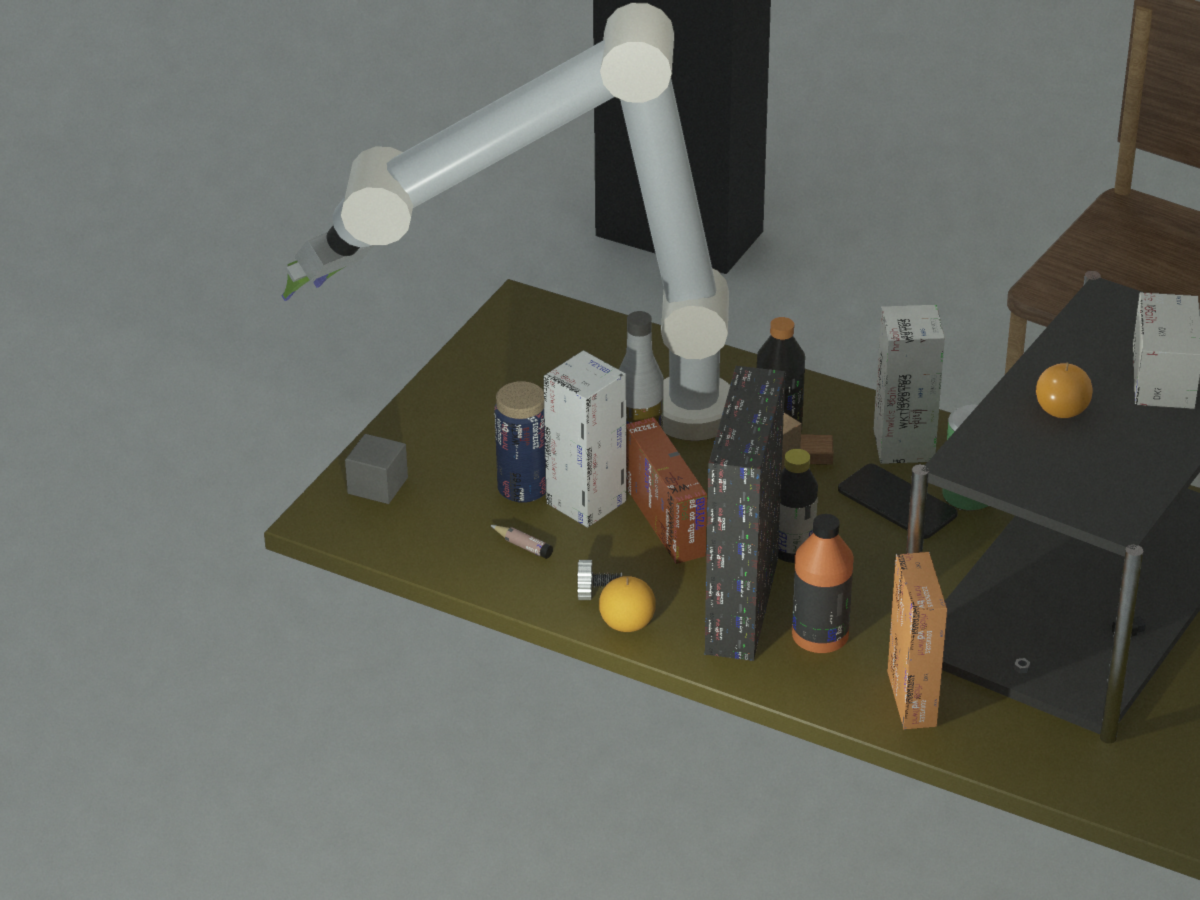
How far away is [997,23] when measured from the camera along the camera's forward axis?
6353 millimetres

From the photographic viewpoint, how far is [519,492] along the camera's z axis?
3587mm

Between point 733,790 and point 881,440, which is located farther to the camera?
point 733,790

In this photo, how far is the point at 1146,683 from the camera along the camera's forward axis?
333.5 centimetres

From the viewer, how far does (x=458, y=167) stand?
134.70 inches

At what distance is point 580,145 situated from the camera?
5975 mm

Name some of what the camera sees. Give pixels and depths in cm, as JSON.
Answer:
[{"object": "box", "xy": [585, 438], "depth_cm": 347.9}, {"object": "marker", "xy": [525, 541], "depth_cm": 352.2}]

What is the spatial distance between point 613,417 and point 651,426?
77 mm

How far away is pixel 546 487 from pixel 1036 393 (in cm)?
65.2

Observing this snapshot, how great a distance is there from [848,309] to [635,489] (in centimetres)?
199.5

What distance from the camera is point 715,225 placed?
18.190ft

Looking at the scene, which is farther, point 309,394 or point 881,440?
point 309,394

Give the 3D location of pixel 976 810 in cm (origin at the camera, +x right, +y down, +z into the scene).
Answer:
(58.2, 55.7, 446.7)

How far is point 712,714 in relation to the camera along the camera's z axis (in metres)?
4.64

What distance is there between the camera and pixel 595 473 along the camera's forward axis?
352.5 centimetres

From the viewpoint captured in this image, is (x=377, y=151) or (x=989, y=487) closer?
(x=989, y=487)

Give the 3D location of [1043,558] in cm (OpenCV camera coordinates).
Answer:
(53.6, 13.1, 349.2)

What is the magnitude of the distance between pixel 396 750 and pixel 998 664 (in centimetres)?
148.1
